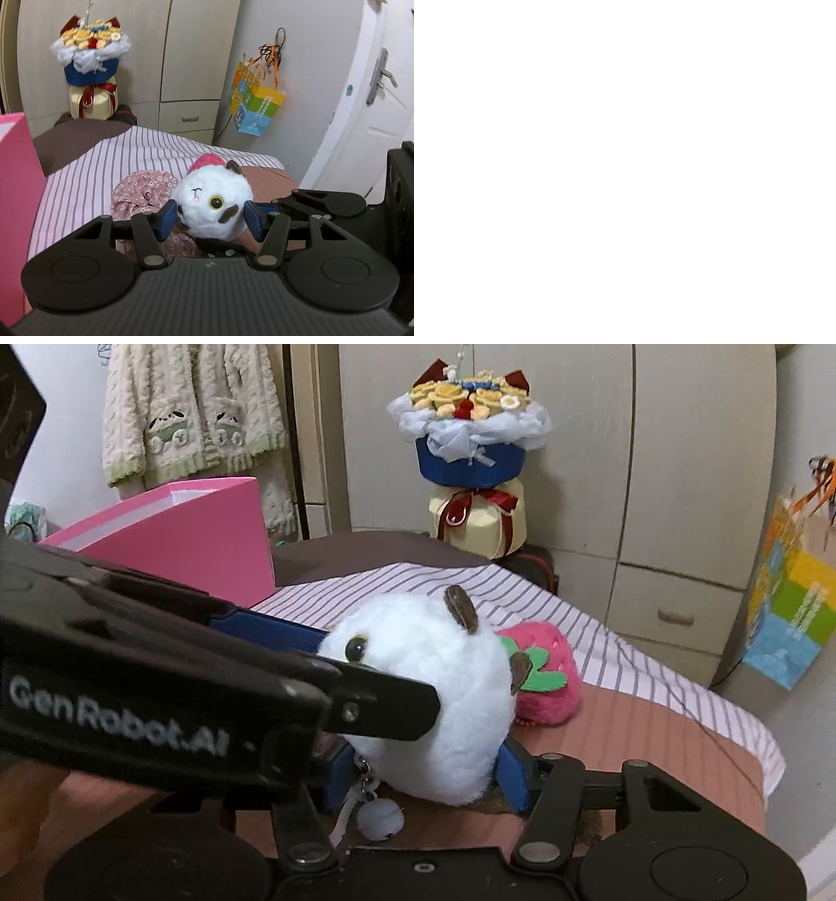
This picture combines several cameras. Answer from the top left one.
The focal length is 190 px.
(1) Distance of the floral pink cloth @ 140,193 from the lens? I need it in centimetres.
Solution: I'd estimate 19.7 centimetres.
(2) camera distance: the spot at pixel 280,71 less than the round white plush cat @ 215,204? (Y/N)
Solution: N
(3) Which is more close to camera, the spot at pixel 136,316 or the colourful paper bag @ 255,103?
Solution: Going with the spot at pixel 136,316.
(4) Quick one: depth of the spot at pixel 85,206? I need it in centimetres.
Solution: Maybe 19.2 centimetres.
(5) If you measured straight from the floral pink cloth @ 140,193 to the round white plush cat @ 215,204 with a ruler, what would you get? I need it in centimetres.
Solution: My estimate is 9.4 centimetres.
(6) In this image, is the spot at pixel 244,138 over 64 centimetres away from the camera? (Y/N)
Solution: Y
